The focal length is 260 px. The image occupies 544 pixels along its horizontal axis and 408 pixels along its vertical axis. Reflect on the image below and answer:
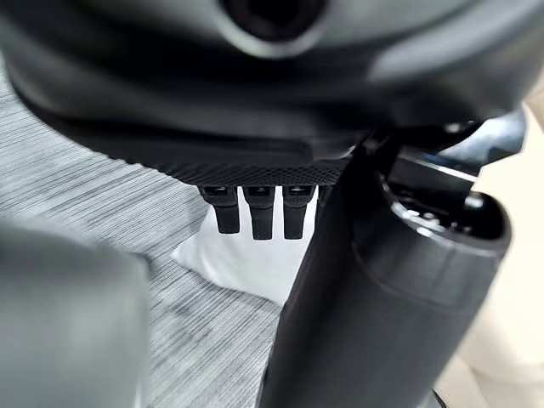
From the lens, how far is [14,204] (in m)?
0.51

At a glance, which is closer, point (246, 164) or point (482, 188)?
point (246, 164)

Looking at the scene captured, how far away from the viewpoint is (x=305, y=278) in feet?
0.22

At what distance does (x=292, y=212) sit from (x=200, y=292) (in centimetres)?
50.7

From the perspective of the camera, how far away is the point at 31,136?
1.768 ft

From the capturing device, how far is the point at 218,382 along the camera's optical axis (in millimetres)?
574

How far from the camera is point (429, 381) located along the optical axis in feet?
0.20

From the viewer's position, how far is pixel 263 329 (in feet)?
2.04

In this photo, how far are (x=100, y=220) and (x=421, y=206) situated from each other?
669 millimetres

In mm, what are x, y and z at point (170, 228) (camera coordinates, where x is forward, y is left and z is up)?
(618, 273, -35)

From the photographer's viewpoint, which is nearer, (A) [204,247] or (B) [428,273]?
(B) [428,273]

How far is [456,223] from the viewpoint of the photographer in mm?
63

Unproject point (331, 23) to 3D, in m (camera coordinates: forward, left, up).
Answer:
(0.041, -0.008, 0.030)

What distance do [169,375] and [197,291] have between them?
0.17 m

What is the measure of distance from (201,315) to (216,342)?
0.222ft

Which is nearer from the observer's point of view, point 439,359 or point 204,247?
point 439,359

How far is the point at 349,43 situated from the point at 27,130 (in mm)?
755

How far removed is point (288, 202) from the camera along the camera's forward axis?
0.15m

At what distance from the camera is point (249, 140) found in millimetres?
61

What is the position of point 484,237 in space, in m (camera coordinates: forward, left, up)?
(0.058, -0.045, -0.005)

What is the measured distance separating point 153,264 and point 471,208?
24.59 inches

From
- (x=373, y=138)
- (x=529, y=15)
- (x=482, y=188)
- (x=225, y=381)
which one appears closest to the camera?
(x=529, y=15)

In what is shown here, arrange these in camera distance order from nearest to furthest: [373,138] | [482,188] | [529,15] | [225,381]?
[529,15] < [373,138] < [482,188] < [225,381]
